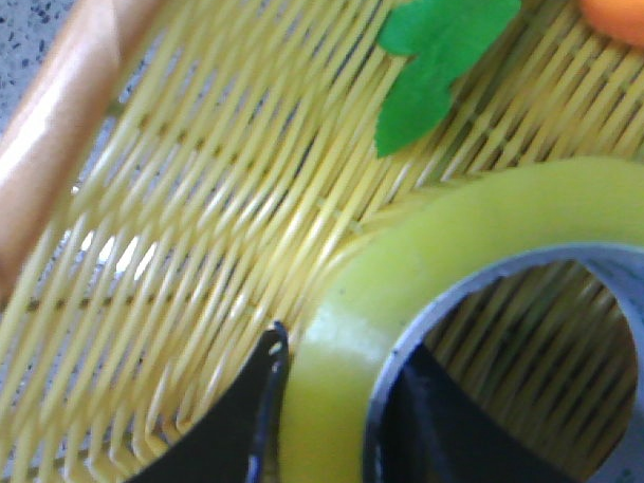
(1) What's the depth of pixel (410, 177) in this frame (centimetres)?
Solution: 14.8 cm.
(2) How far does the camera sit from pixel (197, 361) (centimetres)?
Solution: 14.7 cm.
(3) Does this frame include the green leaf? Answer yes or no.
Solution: Yes.
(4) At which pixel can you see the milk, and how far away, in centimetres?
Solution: Not visible.
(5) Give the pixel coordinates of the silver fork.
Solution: No silver fork visible.
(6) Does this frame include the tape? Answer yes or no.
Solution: Yes.
